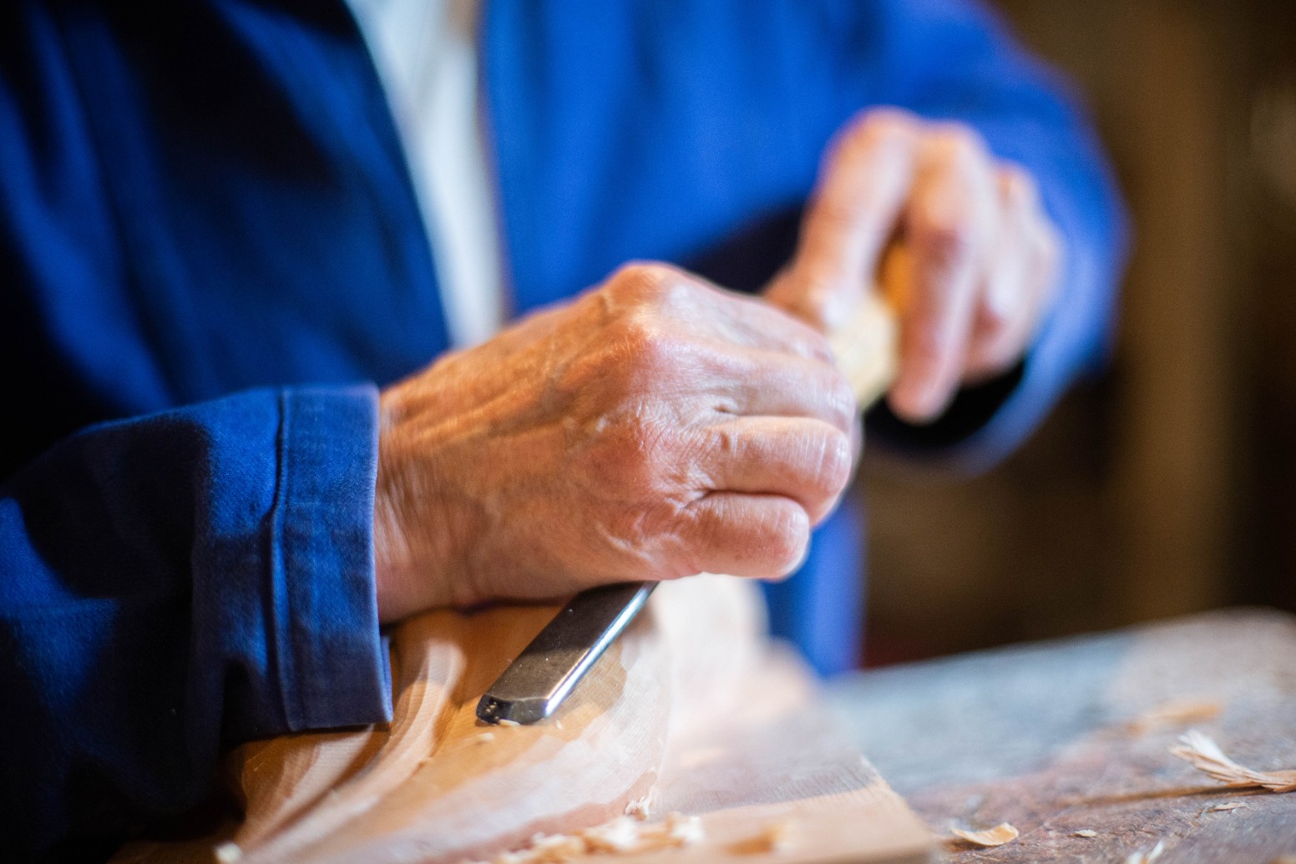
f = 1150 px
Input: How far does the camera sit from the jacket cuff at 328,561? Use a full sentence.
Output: The jacket cuff at 328,561 is at a depth of 11.1 in.
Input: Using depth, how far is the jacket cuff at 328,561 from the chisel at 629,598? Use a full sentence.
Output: The actual distance between the jacket cuff at 328,561 and the chisel at 629,598 is close to 3.2 in.
